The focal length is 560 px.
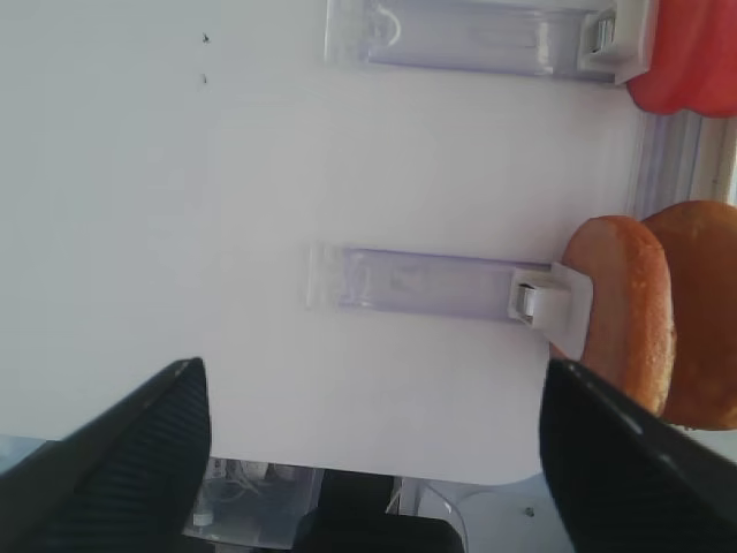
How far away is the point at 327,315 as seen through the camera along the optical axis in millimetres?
309

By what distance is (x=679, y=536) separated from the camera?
0.071 meters

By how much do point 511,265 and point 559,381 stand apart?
0.657 feet

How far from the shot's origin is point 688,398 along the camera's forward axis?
9.32 inches

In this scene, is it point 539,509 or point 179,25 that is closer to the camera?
point 179,25

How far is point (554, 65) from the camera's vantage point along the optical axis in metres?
0.290

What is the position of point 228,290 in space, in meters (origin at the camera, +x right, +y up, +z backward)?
(-0.078, -0.022, -0.309)

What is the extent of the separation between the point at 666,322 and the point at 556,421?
0.403ft

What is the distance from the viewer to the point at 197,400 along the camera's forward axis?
0.108m

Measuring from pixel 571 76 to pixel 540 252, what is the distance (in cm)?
9.2

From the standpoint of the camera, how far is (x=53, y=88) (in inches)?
11.73

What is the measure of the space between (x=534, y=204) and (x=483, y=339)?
78 mm

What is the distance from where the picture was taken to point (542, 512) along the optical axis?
54.7cm

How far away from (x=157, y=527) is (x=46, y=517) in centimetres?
3.1

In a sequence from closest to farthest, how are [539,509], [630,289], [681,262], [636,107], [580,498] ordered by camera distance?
1. [580,498]
2. [630,289]
3. [681,262]
4. [636,107]
5. [539,509]

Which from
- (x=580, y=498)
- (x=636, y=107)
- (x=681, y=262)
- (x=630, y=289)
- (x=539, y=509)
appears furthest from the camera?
(x=539, y=509)

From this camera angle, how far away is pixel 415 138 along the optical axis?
11.67 inches

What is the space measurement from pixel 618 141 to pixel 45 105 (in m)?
0.300

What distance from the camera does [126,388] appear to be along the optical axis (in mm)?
319

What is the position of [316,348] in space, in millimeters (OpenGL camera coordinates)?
(-30, -54, -312)

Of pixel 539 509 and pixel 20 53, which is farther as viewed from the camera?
pixel 539 509

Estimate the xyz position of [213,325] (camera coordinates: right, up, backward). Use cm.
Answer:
(-8.6, -4.1, -31.2)

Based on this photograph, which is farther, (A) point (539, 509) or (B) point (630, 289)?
(A) point (539, 509)
